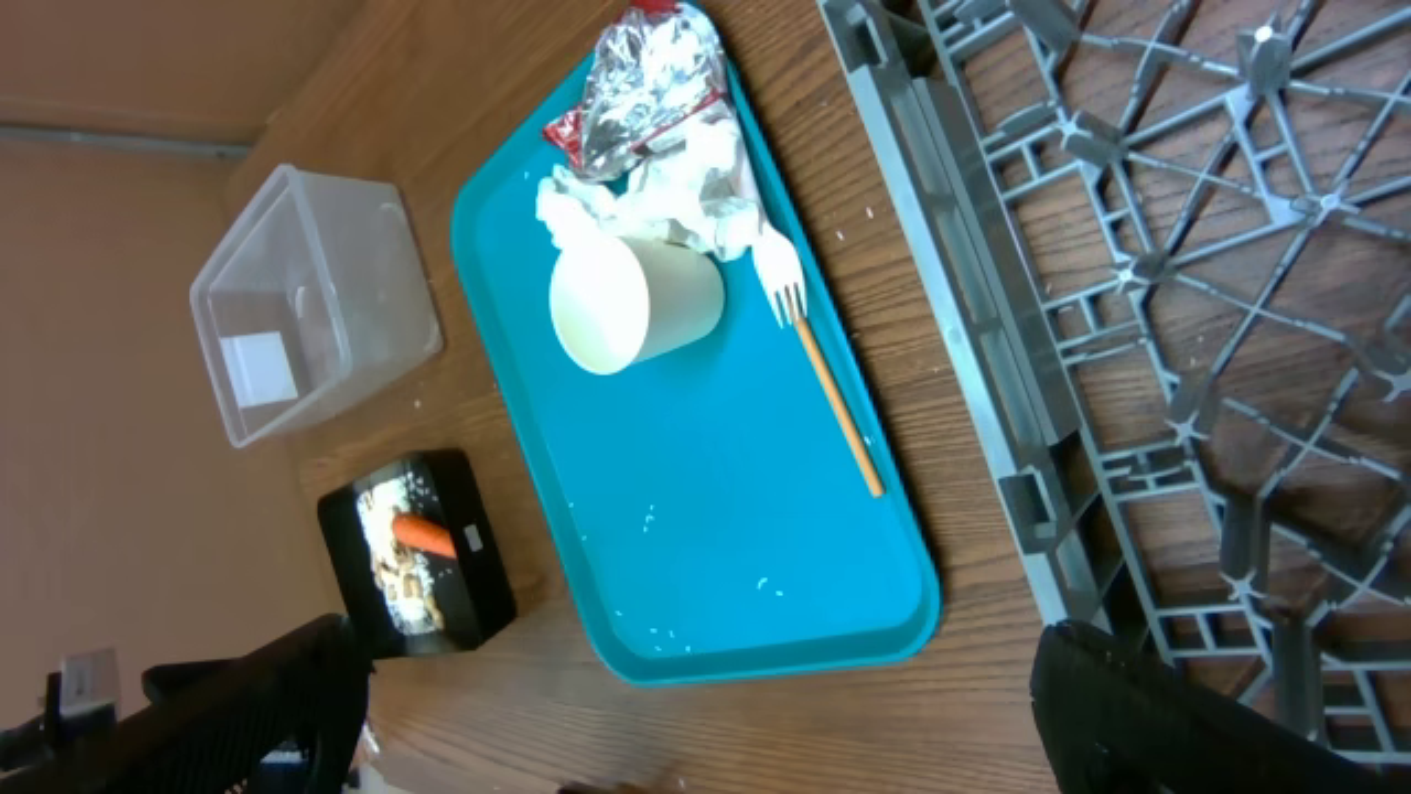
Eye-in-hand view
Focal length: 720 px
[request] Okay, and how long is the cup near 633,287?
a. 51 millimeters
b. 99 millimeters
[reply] b
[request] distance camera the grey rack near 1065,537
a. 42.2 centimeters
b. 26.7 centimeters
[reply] b
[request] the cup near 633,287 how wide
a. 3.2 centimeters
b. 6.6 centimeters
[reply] b
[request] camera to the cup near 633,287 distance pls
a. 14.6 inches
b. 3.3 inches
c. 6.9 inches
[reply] a
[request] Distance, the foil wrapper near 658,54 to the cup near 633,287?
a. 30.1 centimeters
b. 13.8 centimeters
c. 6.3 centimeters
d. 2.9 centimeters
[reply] b
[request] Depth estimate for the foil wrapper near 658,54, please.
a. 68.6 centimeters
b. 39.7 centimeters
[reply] b
